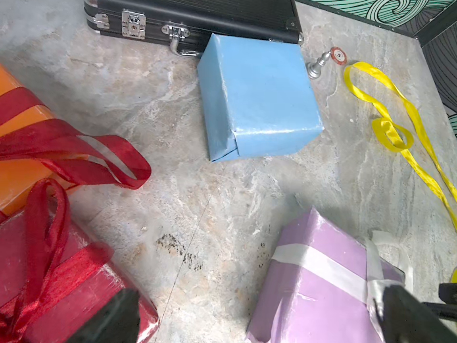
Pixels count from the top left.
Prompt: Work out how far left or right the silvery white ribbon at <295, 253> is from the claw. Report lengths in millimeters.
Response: My estimate is 37 mm to the right.

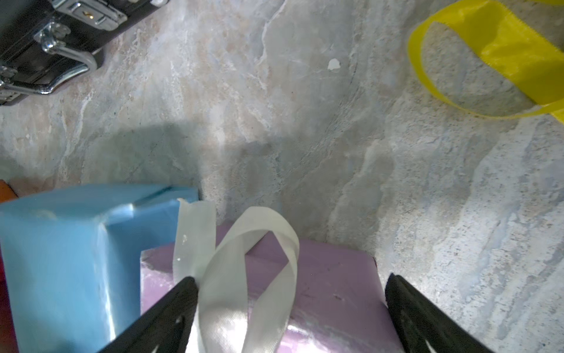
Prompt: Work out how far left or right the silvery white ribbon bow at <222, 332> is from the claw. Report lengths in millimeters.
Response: My estimate is 28 mm to the left.

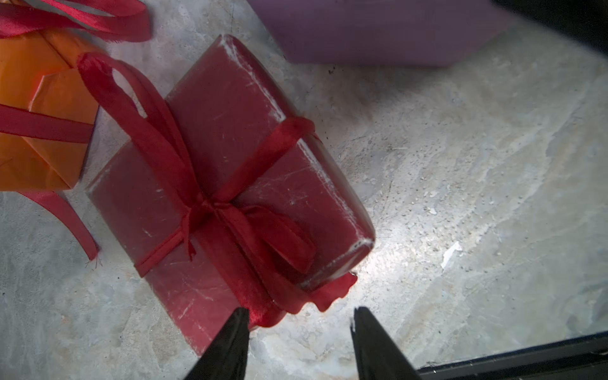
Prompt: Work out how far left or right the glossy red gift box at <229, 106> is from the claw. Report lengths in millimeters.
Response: My estimate is 39 mm to the left.

